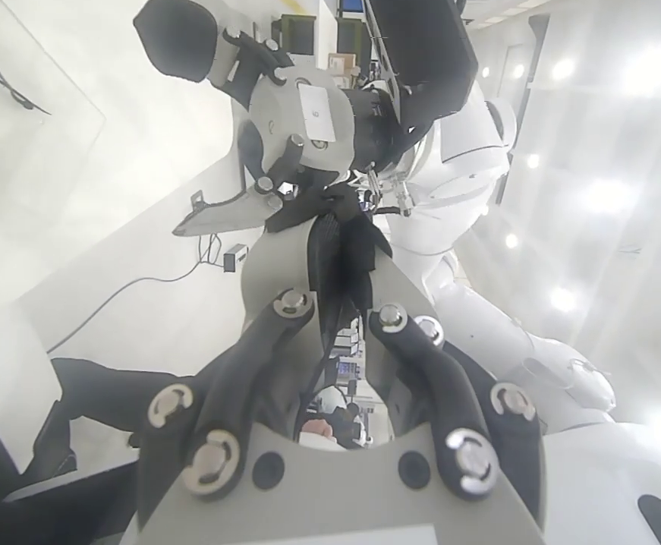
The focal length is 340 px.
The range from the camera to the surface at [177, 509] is six centimetres.
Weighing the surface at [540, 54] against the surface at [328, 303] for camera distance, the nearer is the surface at [328, 303].
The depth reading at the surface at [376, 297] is ten centimetres.
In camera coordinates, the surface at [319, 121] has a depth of twenty centimetres.
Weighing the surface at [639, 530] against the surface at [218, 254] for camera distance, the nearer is the surface at [639, 530].
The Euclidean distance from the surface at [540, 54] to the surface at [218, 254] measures six hundred one centimetres.
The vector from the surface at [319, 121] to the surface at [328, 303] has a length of thirteen centimetres.
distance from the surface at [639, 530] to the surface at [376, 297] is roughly thirty-nine centimetres
